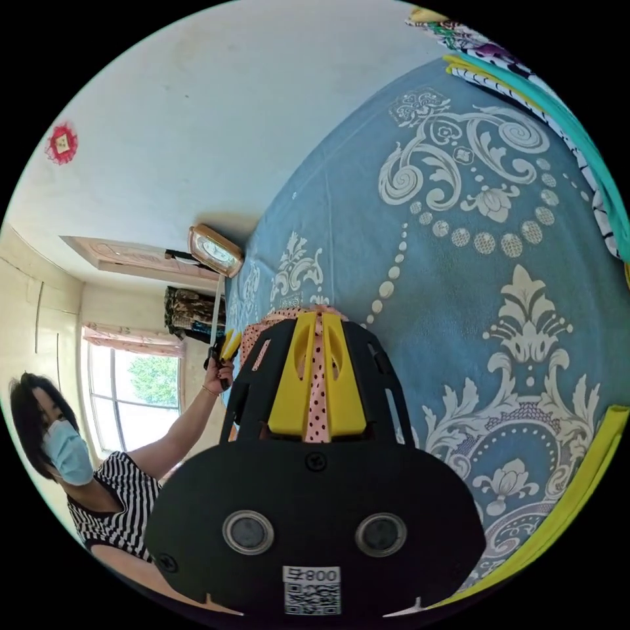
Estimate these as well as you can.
The spot at (293, 299) is how far from the camera, in inches? 19.2 inches
Tell me the distance between the camera and the spot at (183, 308). (Unit: inches) 96.6 inches
In this picture, how far from the camera is the spot at (251, 283), in inches? 35.9 inches
Compute the depth of the spot at (251, 406) in camera coordinates. (Unit: inches) 2.5 inches
If you measured from the camera, would the spot at (212, 193) or the spot at (351, 204) be closer? The spot at (351, 204)
How far is the spot at (351, 210) from me, looking through this camera, in inches? 12.6 inches
